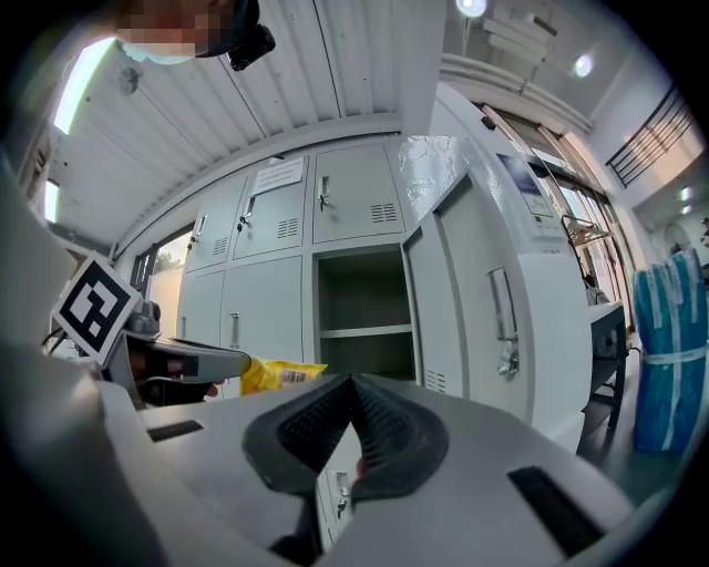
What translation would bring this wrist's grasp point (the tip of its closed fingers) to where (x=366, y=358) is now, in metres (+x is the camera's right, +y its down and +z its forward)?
(0.062, 0.274, 0.631)

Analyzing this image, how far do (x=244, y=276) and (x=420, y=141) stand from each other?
896mm

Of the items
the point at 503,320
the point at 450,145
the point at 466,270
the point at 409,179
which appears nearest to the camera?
the point at 503,320

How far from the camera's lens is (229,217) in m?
0.535

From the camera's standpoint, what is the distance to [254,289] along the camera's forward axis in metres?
0.444

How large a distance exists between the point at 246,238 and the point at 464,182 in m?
0.605

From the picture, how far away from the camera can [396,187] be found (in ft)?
1.530

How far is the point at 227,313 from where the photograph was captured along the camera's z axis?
0.437m

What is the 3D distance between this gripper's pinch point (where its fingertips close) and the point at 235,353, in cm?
11.7

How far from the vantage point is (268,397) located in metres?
0.069

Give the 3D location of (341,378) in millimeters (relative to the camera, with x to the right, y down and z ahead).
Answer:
(-8, 58, 99)

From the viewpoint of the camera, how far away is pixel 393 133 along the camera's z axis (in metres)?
1.175

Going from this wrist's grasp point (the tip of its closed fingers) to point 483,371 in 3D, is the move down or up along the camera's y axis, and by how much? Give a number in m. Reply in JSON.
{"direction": "down", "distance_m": 0.066}

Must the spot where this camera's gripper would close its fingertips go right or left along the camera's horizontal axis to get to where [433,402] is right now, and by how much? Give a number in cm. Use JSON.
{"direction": "right", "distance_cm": 4.4}

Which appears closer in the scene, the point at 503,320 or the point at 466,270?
the point at 503,320

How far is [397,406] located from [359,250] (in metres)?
0.409

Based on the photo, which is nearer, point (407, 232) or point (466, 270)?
point (466, 270)

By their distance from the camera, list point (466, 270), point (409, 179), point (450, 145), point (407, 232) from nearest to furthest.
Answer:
point (466, 270) → point (407, 232) → point (409, 179) → point (450, 145)

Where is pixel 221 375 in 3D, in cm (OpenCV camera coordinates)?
(-12.4, 8.2, 12.0)

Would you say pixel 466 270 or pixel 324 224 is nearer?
pixel 466 270

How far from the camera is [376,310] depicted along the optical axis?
78.8cm

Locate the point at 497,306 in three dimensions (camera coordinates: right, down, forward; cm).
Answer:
(18.2, 2.4, 17.4)

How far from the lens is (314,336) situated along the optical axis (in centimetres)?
39.6

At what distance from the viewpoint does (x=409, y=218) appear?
435 millimetres

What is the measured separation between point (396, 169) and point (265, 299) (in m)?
0.580

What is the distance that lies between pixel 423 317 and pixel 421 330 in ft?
0.110

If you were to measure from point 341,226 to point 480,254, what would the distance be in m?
0.353
